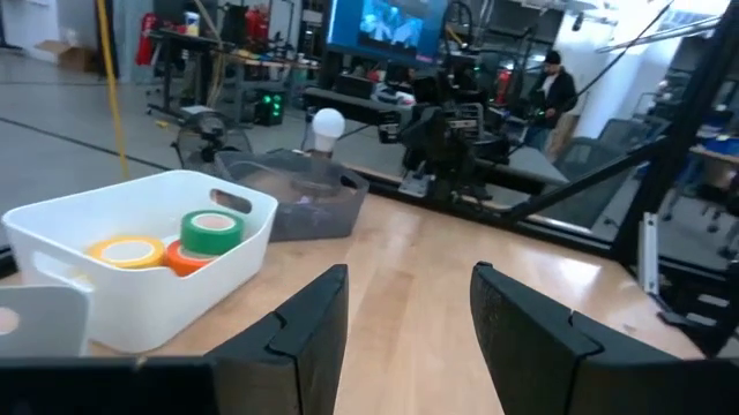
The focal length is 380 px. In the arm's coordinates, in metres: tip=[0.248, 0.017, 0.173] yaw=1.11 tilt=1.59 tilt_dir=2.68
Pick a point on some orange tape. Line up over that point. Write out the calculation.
Orange tape: at (186, 261)
Where the gripper would land: below the image
Gap right in the image ≈ -0.158 m
Gap up in the image ≈ 0.217 m
Image right, in the arm's axes = (cos(yaw), sin(yaw)) = (cos(1.11), sin(1.11)) = (0.445, 0.896)
Image up, in the arm's axes = (-sin(yaw), cos(yaw)) = (-0.896, 0.445)
Move = gap right * image right + gap up * image up = -0.158 * (0.445, 0.896) + 0.217 * (-0.896, 0.445) = (-0.265, -0.045) m
Target = tip + move = (0.248, 0.017) + (-0.265, -0.045) = (-0.017, -0.028) m
Distance to move = sqrt((-0.265)^2 + (-0.045)^2) = 0.269 m
Lined up before the move (within 0.02 m)? 0.269 >= 0.02, so no
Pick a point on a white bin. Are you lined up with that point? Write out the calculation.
White bin: at (150, 301)
Where the gripper would land: below the image
Gap right in the image ≈ -0.144 m
Gap up in the image ≈ 0.131 m
Image right, in the arm's axes = (cos(yaw), sin(yaw)) = (cos(1.11), sin(1.11)) = (0.445, 0.896)
Image up, in the arm's axes = (-sin(yaw), cos(yaw)) = (-0.896, 0.445)
Move = gap right * image right + gap up * image up = -0.144 * (0.445, 0.896) + 0.131 * (-0.896, 0.445) = (-0.181, -0.071) m
Target = tip + move = (0.248, 0.017) + (-0.181, -0.071) = (0.067, -0.054) m
Distance to move = sqrt((-0.181)^2 + (-0.071)^2) = 0.194 m
Lined up (within 0.02 m)? 0.194 >= 0.02, so no
